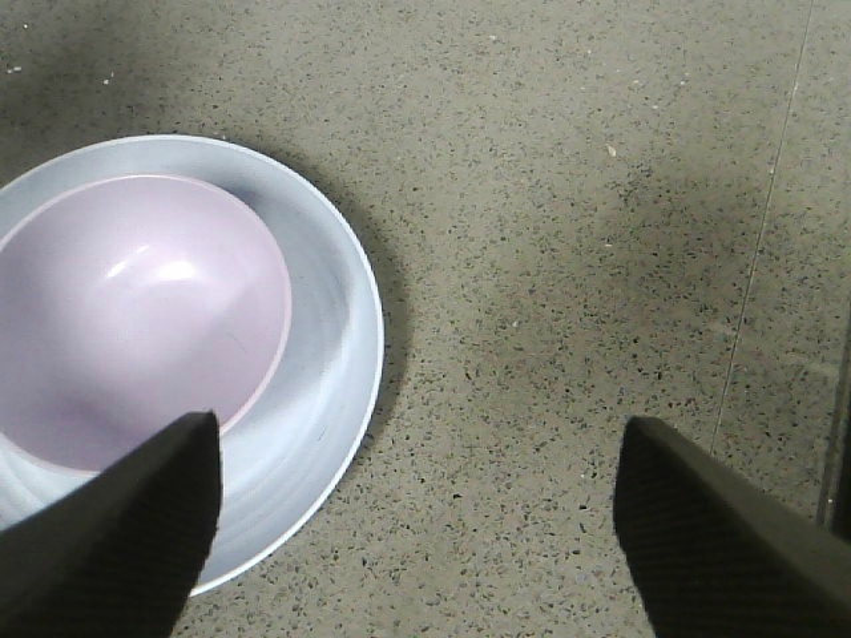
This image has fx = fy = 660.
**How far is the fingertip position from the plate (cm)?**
20.7

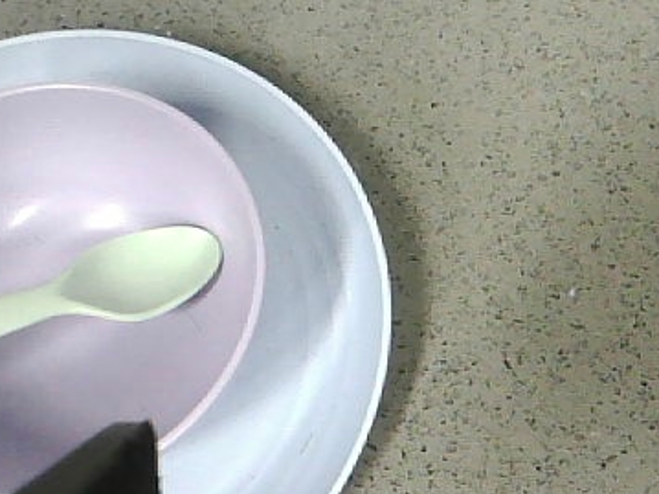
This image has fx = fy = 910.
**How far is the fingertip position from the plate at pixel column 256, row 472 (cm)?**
20.6

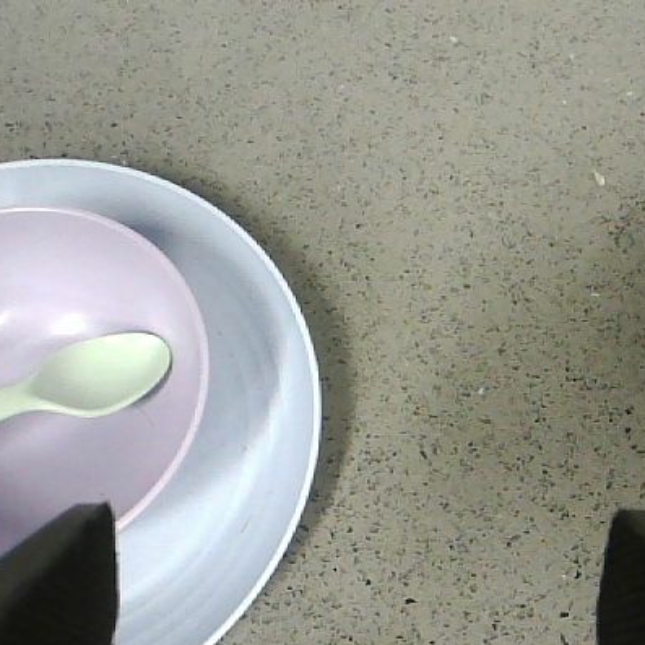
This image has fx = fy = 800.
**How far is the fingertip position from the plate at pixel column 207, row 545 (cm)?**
20.6

